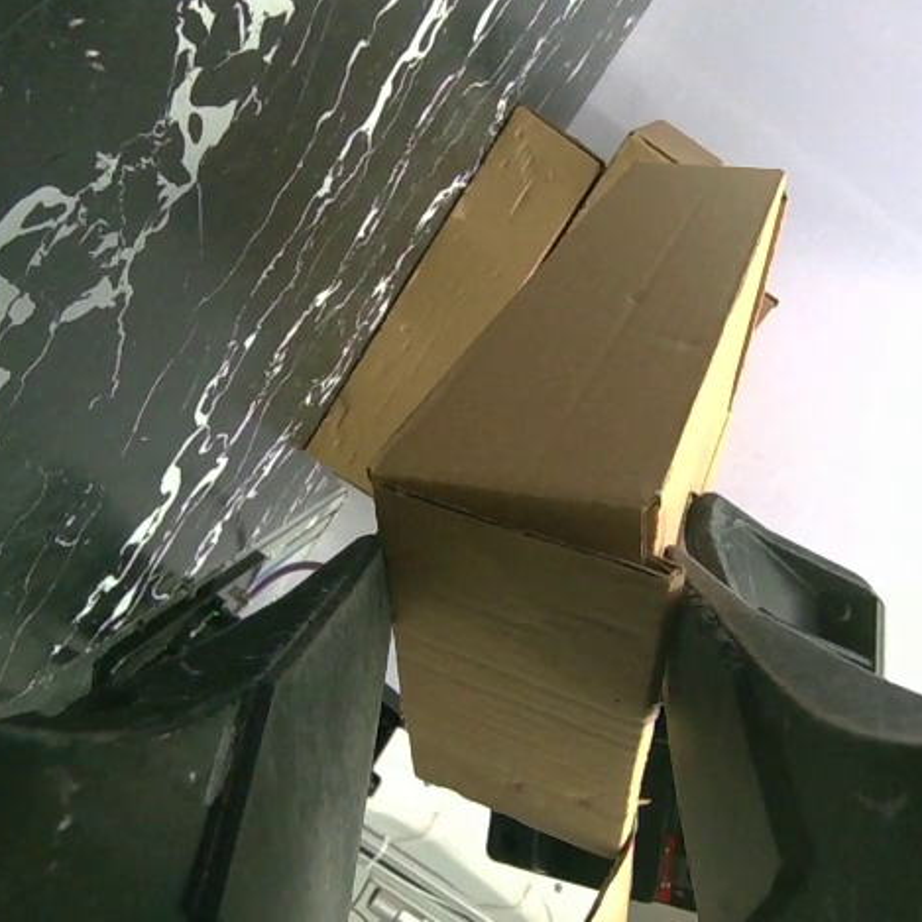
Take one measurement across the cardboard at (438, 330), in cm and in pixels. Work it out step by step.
Actual size ≈ 25.7 cm
Edges: (346, 479), (562, 134)
Size in the image = √((562 − 346)² + (479 − 134)²) = 407 px
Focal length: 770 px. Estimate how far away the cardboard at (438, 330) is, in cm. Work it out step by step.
Depth = focal length × actual size / size in the image = 770 × 25.7 / 407 = 48.6 cm
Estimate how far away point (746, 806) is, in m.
0.076
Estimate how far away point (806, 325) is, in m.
0.728
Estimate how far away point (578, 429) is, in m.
0.129
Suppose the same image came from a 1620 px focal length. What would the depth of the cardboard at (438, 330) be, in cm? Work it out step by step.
Depth = focal length × actual size / size in the image = 1620 × 25.7 / 407 = 102.3 cm
